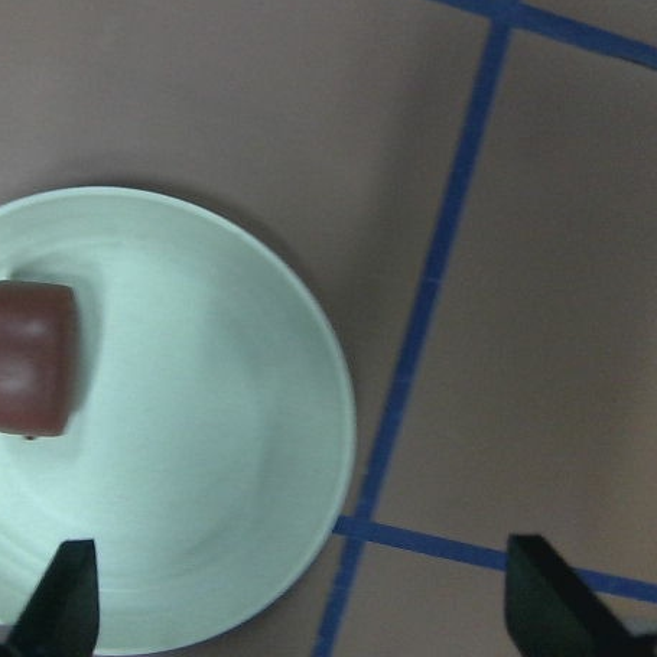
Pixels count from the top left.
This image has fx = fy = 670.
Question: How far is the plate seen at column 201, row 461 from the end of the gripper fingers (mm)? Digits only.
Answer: 145

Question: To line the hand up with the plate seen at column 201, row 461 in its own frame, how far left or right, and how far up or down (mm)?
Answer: left 32, down 24

